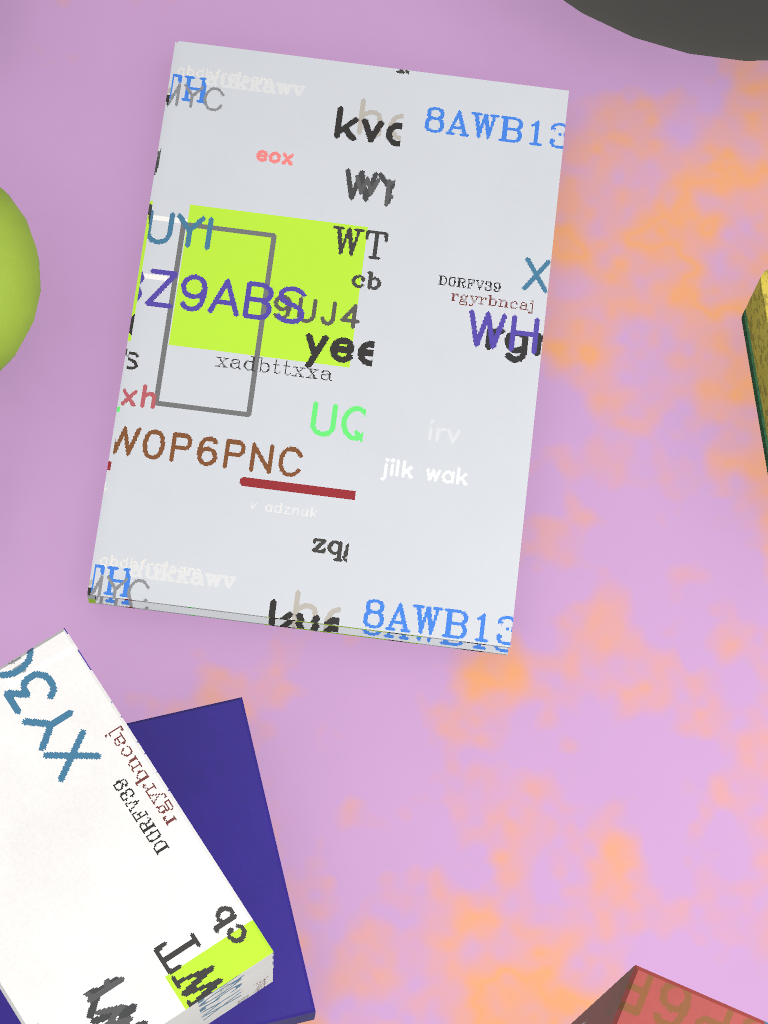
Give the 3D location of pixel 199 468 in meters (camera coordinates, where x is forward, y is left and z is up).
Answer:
(0.712, 0.052, 0.012)

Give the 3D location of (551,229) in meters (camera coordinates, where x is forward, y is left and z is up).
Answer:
(0.739, -0.049, 0.083)

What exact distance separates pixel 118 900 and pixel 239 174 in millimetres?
236

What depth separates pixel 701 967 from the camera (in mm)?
686

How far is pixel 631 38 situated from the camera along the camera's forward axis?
76.9 cm

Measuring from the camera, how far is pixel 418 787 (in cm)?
69.7

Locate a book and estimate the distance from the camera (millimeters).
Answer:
(334, 350), 725 millimeters

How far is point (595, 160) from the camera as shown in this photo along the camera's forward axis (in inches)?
29.78

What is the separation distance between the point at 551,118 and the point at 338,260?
3.09 inches

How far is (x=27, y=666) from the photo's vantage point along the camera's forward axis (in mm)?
621

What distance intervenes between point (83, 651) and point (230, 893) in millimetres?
121

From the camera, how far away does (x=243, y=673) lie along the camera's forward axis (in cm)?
70.4

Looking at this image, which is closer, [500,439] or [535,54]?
[500,439]

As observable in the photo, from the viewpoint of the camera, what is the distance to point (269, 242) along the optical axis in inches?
28.89

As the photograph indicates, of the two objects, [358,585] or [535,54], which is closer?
[358,585]

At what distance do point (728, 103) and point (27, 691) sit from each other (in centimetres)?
29.3

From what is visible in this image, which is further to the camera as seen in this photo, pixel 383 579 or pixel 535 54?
pixel 535 54

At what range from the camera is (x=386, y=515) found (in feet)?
2.331
